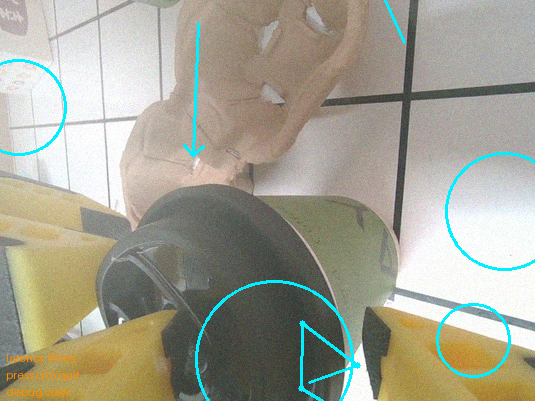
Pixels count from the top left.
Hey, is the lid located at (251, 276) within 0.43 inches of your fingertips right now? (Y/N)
N
